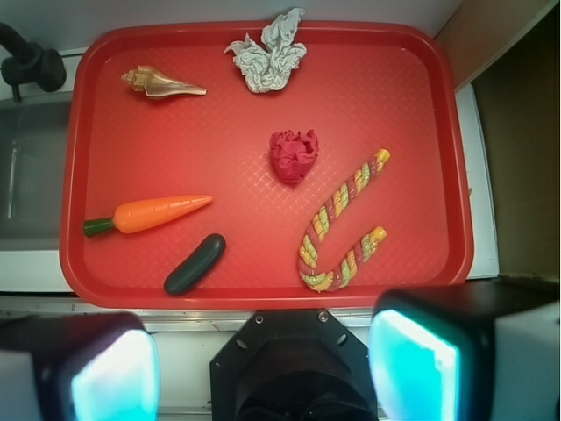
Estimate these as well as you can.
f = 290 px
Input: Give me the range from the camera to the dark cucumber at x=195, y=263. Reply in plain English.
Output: It's 0.261 metres away.
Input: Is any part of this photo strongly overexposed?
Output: Yes, the glowing cyan-white areas on the gripper's fingers at the bottom are very bright and washed out.
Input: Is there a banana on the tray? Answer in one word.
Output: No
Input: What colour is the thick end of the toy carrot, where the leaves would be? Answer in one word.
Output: Green
